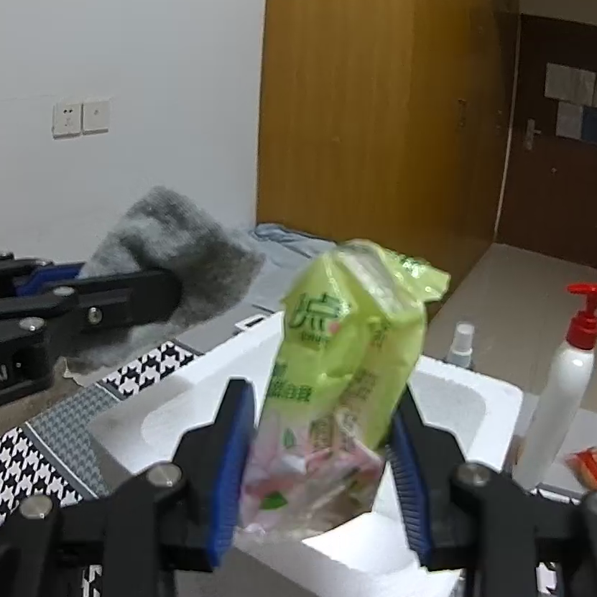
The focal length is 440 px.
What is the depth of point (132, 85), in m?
1.09
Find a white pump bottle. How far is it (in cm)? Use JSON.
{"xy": [568, 386], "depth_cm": 30.9}
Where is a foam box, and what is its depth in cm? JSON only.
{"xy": [317, 580], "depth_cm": 12.7}
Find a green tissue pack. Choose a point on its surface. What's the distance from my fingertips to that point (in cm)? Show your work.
Where the fingertips would meet: pixel (321, 399), depth ~ 12.9 cm
Green tissue pack: pixel (353, 343), depth ~ 9.6 cm
Ahead = object depth - fingertip depth = 9.6 - 12.9 = -3.3 cm
Right of the fingertips ~ 0.7 cm
Down from the fingertips ~ -2.2 cm
Straight-line distance = sqrt(ahead**2 + right**2 + down**2) = sqrt((-3.3)**2 + 0.7**2 + (-2.2)**2) = 4.0 cm
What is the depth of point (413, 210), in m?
1.60
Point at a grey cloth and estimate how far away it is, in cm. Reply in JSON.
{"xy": [180, 257], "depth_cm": 15.4}
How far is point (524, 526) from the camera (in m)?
0.06
